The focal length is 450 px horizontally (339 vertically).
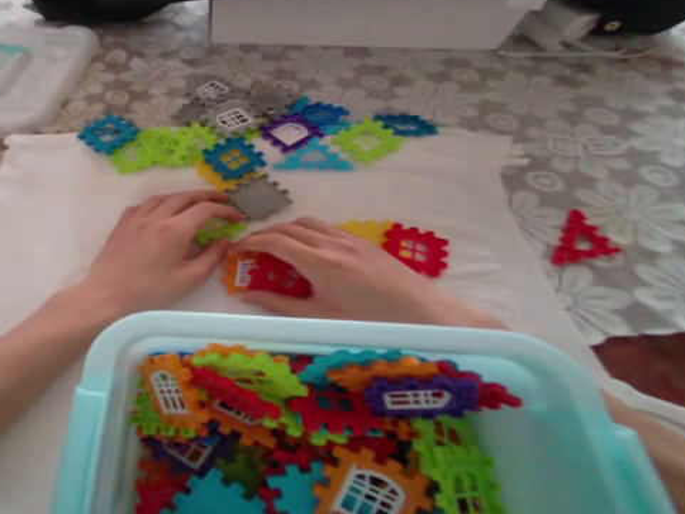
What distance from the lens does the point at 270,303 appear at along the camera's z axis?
359 mm

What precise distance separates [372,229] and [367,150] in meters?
0.11

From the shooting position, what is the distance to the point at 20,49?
44.0 centimetres

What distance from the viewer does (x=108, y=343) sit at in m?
0.21

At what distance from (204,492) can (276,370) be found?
111mm

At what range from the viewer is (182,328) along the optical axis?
0.23 metres

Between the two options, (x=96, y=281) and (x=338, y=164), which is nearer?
(x=96, y=281)

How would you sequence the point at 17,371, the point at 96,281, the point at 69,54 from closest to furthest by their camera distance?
the point at 17,371 < the point at 96,281 < the point at 69,54

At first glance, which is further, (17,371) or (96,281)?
(96,281)

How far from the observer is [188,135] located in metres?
0.42

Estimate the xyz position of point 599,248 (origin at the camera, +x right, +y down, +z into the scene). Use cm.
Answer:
(20.0, -1.5, 49.2)

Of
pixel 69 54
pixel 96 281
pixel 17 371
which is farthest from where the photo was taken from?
pixel 69 54

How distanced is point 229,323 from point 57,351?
0.14 meters

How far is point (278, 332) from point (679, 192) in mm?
466

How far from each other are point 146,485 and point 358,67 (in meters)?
0.58

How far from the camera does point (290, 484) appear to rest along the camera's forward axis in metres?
0.29

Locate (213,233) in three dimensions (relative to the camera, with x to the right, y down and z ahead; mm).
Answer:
(-109, -25, 395)

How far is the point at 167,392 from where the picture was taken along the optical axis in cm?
26.7

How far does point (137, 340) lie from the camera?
223mm

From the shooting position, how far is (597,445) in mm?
270

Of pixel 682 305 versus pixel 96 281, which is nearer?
pixel 96 281

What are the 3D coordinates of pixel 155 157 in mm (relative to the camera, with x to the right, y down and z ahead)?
(-170, -125, 399)

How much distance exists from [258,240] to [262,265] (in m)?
0.06
